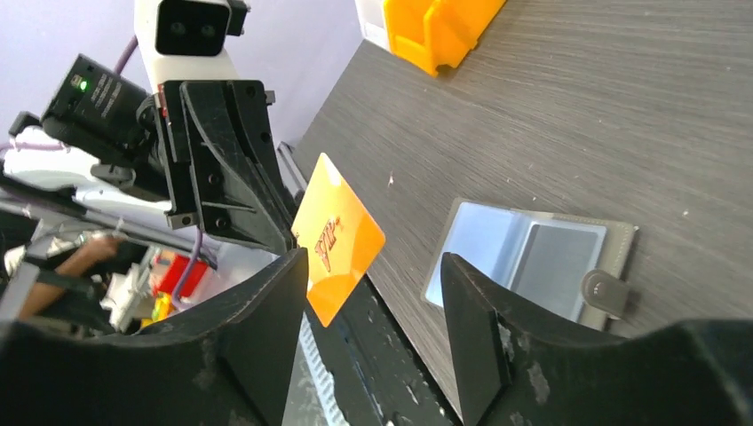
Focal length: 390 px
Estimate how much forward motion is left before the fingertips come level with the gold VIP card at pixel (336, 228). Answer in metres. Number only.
0.029

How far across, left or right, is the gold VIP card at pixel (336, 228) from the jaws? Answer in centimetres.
1.7 left

